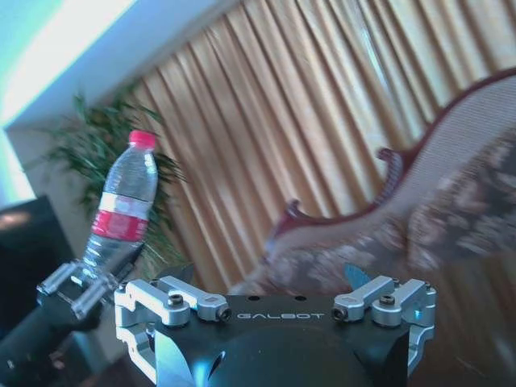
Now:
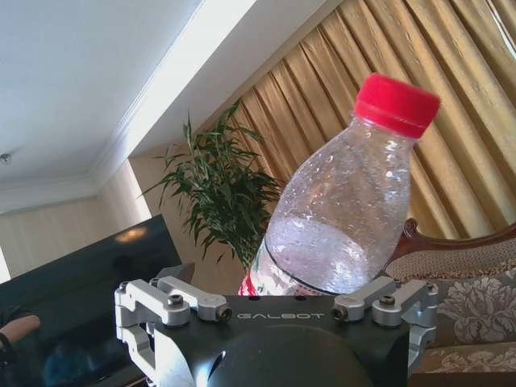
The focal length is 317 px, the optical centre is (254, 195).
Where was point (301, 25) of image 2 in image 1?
[204, 10]
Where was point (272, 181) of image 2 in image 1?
[172, 163]
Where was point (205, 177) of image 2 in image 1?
[100, 155]
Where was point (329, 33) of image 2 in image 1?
[232, 23]
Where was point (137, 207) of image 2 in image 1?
[15, 184]
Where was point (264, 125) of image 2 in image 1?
[166, 107]
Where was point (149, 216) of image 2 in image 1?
[31, 195]
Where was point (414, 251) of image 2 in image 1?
[297, 228]
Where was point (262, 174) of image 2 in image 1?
[162, 156]
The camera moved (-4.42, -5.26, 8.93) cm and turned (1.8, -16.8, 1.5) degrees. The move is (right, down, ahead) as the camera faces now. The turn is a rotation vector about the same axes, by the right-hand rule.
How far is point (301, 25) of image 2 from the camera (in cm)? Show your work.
Same point in image 1: (204, 10)
Lens distortion: small
With the camera's turn undone = (204, 10) rotated by (-1.8, 16.8, -1.5) degrees = (293, 24)
Parallax in x = 293 - 301 = -8 px, too small to triangulate
Estimated depth ≈ 207.5 cm
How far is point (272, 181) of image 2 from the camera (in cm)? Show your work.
Same point in image 1: (172, 163)
Lens distortion: small
With the camera's turn undone = (172, 163) rotated by (-1.8, 16.8, -1.5) degrees = (266, 175)
Parallax in x = 266 - 272 = -6 px, too small to triangulate
Estimated depth ≈ 222.0 cm
